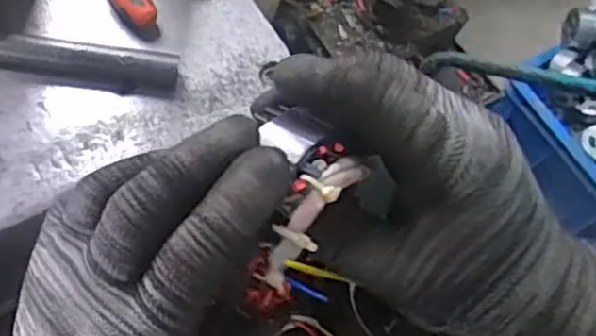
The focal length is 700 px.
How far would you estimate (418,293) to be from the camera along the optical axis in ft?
0.940

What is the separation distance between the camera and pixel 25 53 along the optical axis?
44.2 cm

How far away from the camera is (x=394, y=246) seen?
289 millimetres

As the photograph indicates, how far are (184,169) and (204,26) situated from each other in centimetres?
27.6

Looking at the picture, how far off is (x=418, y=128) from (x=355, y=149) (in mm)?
27

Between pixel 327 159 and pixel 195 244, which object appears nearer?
pixel 195 244

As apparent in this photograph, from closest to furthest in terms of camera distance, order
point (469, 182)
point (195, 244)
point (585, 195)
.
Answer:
1. point (195, 244)
2. point (469, 182)
3. point (585, 195)

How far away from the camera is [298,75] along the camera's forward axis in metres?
0.275

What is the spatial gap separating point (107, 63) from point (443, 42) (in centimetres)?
36.6

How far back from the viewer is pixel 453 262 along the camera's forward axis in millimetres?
281

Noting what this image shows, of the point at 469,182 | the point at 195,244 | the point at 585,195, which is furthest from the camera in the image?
the point at 585,195

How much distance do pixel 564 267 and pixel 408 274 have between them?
0.061 meters

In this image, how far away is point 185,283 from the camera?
9.39 inches

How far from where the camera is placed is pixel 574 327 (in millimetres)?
300

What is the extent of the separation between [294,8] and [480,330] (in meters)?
0.407

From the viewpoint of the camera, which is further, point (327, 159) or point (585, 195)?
point (585, 195)

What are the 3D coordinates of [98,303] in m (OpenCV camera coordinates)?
(-0.071, 0.048, 0.246)

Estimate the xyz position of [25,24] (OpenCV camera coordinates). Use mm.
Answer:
(-193, -102, 467)

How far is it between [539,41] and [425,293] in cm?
100.2

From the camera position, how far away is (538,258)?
291 mm

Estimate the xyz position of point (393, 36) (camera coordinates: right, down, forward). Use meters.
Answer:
(0.084, -0.121, 0.654)

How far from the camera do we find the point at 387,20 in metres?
0.651
